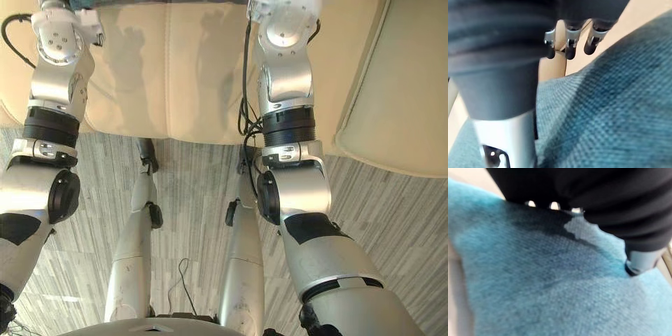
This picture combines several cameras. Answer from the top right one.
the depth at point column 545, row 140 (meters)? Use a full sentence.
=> From the lens, point column 545, row 140 is about 0.088 meters away.
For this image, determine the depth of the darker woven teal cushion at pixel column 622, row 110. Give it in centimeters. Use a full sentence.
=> The depth of the darker woven teal cushion at pixel column 622, row 110 is 7.0 centimeters.
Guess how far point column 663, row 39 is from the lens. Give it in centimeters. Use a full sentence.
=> Looking through the camera, point column 663, row 39 is about 8.6 centimeters away.
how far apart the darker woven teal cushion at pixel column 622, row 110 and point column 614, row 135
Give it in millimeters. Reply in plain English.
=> Straight-line distance, the darker woven teal cushion at pixel column 622, row 110 to point column 614, row 135: 14 millimeters.
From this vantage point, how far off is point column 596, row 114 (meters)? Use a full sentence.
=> Point column 596, row 114 sits 0.077 meters from the camera.
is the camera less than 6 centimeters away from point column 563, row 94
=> No.
